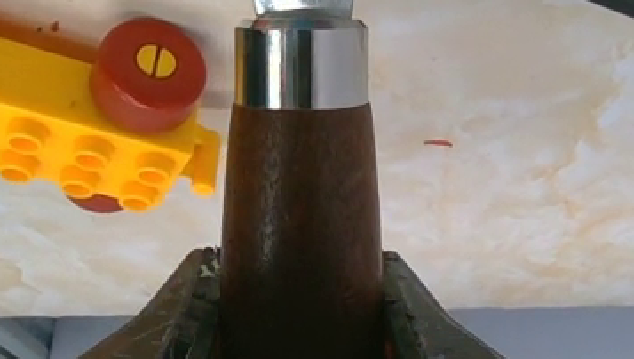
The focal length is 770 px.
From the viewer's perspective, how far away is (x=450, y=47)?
0.651 ft

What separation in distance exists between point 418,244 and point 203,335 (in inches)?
8.15

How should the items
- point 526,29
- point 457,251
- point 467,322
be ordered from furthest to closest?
point 467,322
point 457,251
point 526,29

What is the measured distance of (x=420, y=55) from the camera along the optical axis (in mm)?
201

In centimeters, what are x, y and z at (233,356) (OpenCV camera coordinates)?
(-1.2, 2.5, 10.9)

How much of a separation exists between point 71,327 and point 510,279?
0.24 m

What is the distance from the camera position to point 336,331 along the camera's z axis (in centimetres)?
10.7

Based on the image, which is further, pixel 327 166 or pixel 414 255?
pixel 414 255

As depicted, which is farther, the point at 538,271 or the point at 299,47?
the point at 538,271

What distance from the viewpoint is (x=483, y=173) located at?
0.827 feet

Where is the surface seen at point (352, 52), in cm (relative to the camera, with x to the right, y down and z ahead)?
(0.5, -1.8, 10.8)

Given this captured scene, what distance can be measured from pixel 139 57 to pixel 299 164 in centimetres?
9.2

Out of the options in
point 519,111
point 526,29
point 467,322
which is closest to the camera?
point 526,29

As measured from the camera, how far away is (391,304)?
4.34 inches

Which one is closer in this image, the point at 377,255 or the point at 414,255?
the point at 377,255

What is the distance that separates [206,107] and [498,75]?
8.3 centimetres

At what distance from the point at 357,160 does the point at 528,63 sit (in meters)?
0.11

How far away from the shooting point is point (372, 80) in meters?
0.21

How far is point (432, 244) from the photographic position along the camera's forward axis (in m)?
0.30

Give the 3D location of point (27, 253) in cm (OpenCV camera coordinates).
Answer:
(-11.8, 3.0, 31.5)

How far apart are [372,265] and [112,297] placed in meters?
0.27

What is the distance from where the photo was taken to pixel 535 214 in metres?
0.28

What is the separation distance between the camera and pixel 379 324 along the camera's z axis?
110 millimetres
